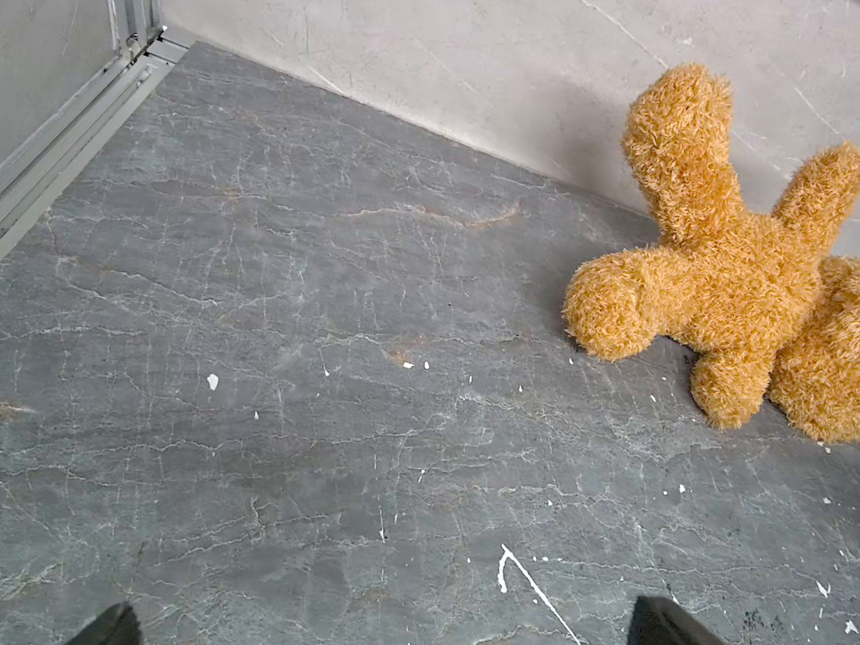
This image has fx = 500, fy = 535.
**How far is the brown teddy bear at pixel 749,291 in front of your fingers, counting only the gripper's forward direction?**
roughly 30.2 centimetres

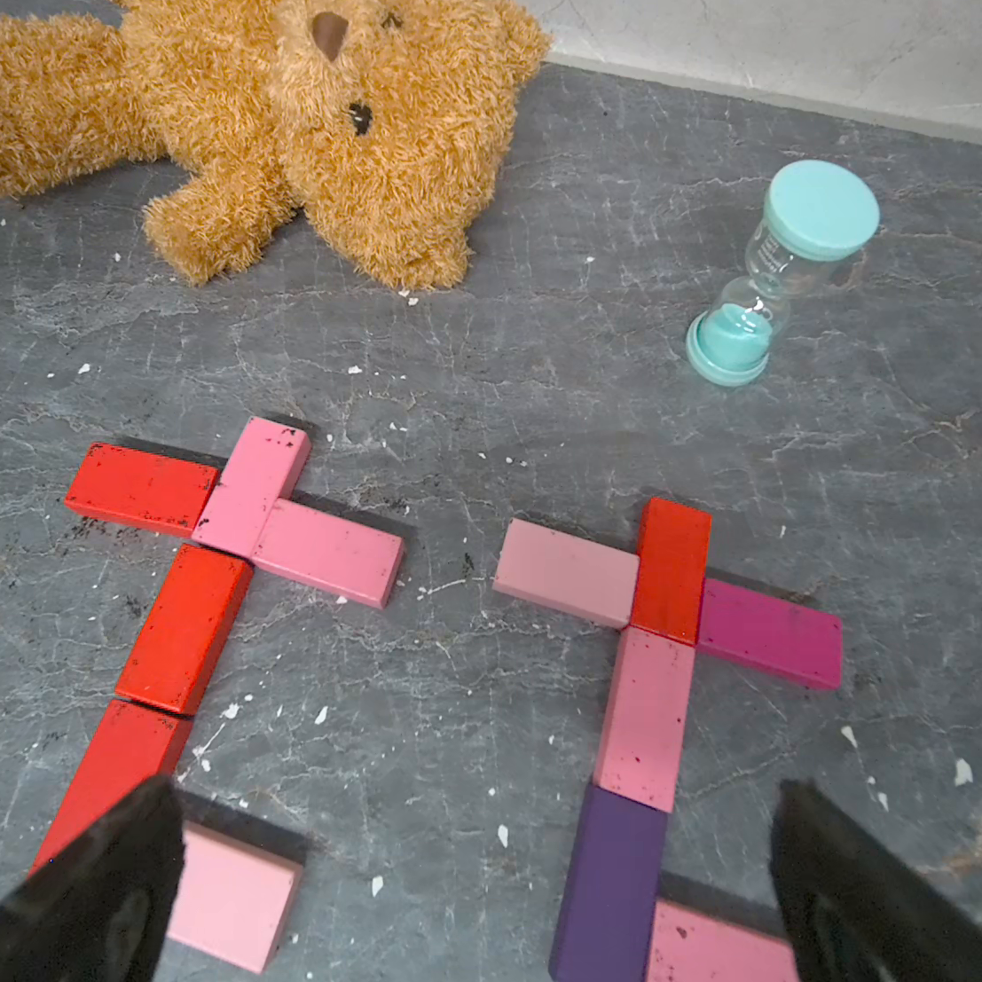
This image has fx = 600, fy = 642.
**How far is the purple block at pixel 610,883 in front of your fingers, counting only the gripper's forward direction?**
roughly 6.8 centimetres

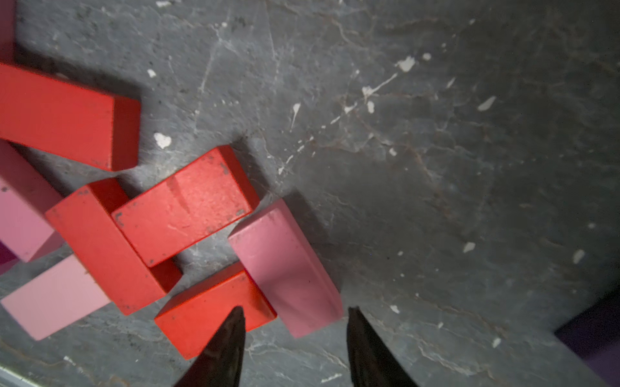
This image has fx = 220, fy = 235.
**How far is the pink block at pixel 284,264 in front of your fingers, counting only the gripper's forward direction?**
roughly 1.2 centimetres

